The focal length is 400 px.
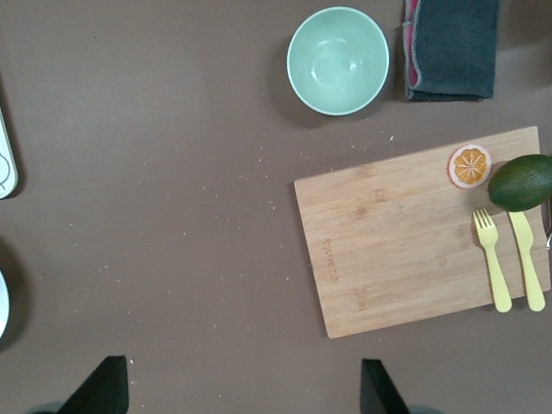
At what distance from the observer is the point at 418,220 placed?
543 mm

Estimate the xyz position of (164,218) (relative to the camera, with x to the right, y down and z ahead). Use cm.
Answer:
(-15.7, 1.7, 55.4)

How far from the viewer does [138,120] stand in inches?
20.89

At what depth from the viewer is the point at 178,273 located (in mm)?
569

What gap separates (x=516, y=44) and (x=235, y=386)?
621mm

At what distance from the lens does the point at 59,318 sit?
0.581m

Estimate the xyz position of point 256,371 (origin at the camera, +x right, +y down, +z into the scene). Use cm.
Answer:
(-3.0, 25.3, 59.7)

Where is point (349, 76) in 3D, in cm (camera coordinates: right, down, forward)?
(9.3, -16.5, 50.7)

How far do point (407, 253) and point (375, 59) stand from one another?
0.849 feet

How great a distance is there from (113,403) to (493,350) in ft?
2.032

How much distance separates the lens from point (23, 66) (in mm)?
517

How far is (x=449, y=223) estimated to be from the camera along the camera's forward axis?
0.544m

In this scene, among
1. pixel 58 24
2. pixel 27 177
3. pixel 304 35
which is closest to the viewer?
pixel 304 35

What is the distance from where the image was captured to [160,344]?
0.588 meters

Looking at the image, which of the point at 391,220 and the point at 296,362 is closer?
the point at 391,220

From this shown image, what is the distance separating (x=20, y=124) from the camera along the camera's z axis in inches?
20.88

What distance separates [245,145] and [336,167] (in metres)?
0.127

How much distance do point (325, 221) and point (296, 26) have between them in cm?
25.5

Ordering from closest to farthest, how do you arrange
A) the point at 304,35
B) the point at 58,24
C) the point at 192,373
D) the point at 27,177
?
the point at 304,35, the point at 58,24, the point at 27,177, the point at 192,373

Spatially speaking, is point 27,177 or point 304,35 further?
point 27,177

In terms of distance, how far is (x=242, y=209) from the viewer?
0.553 m

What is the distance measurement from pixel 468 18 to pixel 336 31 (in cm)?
16.6
